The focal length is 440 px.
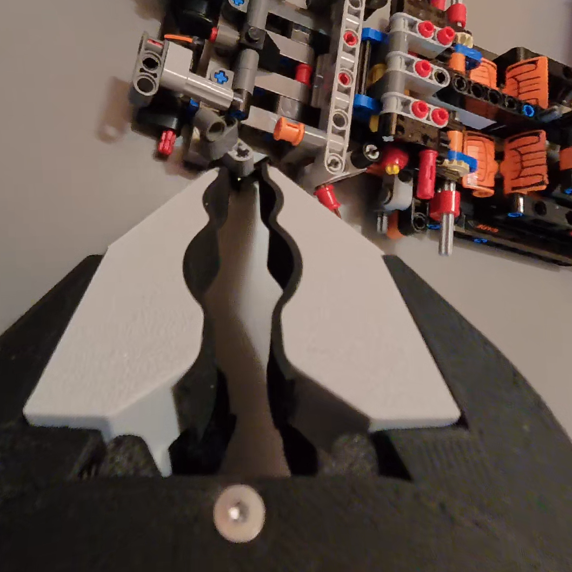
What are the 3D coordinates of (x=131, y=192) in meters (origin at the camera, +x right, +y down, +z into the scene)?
(-0.053, -0.032, 0.139)

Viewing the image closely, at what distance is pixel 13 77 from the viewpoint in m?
0.125

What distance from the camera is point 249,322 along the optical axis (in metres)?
0.154

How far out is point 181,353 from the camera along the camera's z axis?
74 mm

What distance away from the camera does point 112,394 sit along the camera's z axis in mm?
67

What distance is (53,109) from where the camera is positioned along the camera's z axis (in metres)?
0.130

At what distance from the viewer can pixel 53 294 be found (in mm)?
82

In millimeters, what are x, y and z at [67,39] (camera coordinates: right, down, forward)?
(-76, -86, 132)

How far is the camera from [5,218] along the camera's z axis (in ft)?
0.407

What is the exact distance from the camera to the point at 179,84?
12.4cm

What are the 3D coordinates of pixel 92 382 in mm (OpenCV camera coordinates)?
(-31, 14, 69)

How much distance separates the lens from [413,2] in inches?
5.98
